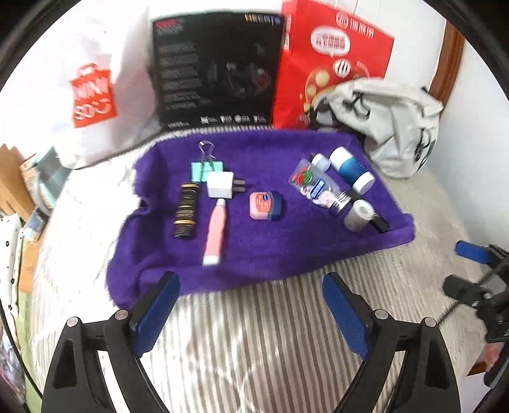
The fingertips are six centimetres off the table.
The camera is nineteen centimetres above the table.
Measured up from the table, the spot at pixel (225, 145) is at two centimetres.
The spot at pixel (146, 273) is four centimetres above the table.
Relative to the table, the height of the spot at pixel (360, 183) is three centimetres.
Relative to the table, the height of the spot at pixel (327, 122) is four centimetres.
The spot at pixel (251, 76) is eleven centimetres above the table.
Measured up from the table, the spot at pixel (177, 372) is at zero centimetres.
